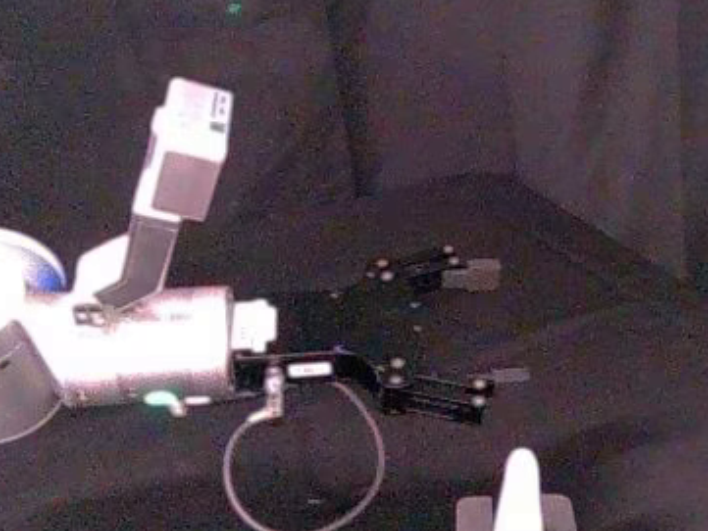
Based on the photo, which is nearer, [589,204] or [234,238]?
[234,238]

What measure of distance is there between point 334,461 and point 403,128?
0.460m

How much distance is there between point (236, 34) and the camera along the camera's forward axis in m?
0.759

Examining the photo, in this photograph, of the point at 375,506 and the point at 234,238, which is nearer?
the point at 375,506

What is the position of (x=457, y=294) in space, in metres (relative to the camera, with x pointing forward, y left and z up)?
(0.665, -0.091, -0.025)

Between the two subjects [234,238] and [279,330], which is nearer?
[279,330]

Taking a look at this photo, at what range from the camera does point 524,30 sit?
823mm

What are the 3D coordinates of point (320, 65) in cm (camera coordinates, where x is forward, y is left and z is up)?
(79.3, 3.3, 20.5)

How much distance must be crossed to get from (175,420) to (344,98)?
15.95 inches

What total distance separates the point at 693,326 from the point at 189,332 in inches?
15.32

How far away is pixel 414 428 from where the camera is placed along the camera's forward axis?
1.702 ft

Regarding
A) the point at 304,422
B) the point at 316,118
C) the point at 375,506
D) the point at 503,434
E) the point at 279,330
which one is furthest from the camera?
the point at 316,118

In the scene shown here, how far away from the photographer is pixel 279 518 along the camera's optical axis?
1.509ft

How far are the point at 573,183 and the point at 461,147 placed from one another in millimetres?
147

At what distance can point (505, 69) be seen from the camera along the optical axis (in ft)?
2.786

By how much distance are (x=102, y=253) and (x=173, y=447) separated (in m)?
0.201

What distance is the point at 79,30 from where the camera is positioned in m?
0.730

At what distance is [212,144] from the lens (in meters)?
0.299

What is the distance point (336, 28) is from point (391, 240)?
0.729 ft

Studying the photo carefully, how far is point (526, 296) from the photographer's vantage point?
25.56 inches

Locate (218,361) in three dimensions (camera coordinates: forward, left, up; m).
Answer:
(0.391, 0.065, -0.047)

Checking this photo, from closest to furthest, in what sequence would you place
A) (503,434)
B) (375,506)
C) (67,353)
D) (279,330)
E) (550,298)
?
(67,353)
(279,330)
(375,506)
(503,434)
(550,298)

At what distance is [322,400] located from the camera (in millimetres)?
554
